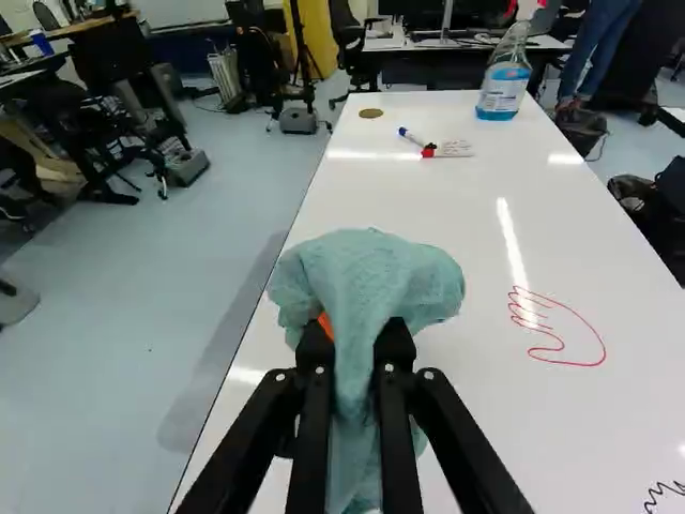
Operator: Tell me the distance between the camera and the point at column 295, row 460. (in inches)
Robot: 3.5 in
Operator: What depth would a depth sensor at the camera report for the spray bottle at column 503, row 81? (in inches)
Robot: 25.2 in
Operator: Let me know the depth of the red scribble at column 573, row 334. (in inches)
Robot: 12.3 in
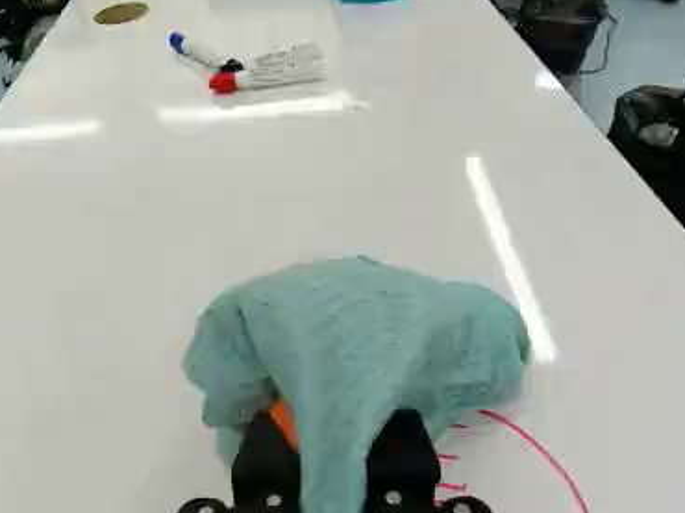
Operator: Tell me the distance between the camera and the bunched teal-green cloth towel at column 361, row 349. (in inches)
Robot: 5.8 in
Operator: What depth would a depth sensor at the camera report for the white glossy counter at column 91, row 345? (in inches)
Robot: 10.7 in
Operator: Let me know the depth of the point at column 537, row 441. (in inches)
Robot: 8.7 in
